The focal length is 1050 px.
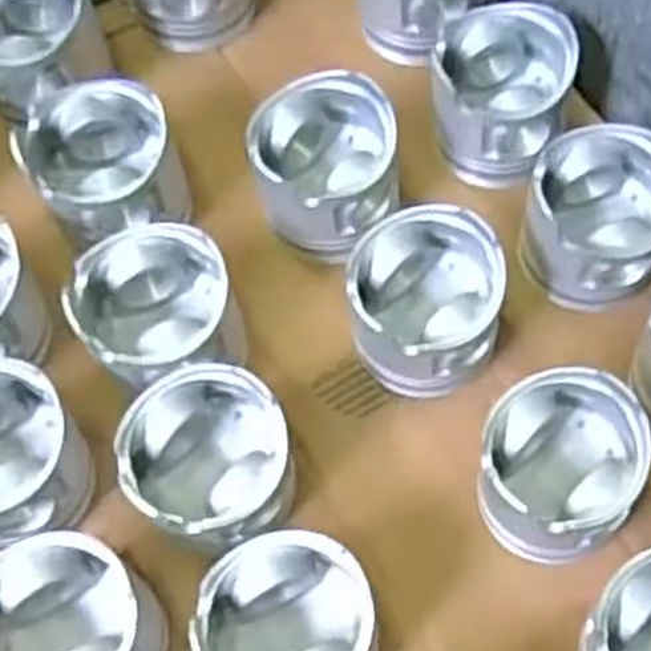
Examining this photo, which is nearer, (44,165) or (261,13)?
(44,165)

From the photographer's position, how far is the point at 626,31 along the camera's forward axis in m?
0.678

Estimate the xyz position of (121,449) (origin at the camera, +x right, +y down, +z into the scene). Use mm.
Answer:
(-111, 68, 585)

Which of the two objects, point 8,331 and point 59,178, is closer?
point 8,331

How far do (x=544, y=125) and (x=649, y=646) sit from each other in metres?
0.340

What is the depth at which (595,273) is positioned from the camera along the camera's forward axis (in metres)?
0.633

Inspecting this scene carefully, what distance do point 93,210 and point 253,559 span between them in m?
0.252

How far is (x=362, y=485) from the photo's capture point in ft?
2.122

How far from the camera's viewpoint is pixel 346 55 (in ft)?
2.669

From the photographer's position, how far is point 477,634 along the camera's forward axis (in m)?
0.607

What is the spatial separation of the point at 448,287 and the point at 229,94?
0.224 metres

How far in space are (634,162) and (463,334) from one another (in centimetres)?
16.4

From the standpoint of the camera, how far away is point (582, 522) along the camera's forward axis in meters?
0.546

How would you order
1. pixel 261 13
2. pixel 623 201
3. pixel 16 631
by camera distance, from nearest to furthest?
pixel 16 631
pixel 623 201
pixel 261 13

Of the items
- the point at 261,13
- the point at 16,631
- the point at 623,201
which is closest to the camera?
the point at 16,631

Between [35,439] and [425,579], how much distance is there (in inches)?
9.82

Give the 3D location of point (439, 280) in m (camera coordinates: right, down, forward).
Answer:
(0.072, -0.028, 0.662)

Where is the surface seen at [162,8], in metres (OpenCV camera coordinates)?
(-0.113, -0.223, 0.772)

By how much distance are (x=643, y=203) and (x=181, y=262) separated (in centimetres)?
29.9

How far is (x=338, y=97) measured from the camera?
702 millimetres

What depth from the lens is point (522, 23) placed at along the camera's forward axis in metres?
0.704

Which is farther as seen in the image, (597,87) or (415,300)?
(597,87)

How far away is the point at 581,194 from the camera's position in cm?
67.2
